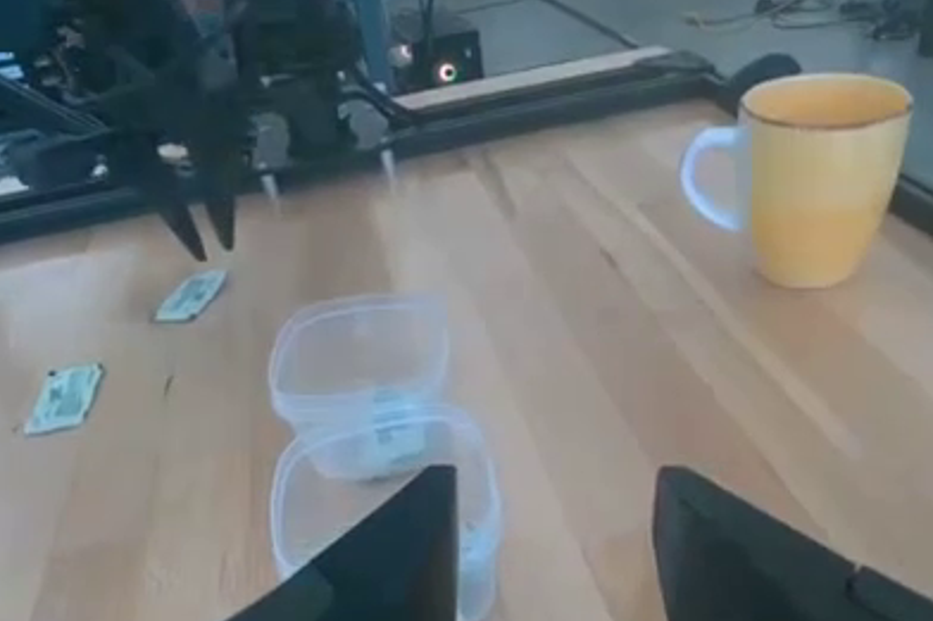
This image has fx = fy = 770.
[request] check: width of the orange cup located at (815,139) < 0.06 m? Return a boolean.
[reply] False
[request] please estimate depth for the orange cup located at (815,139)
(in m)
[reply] 0.40
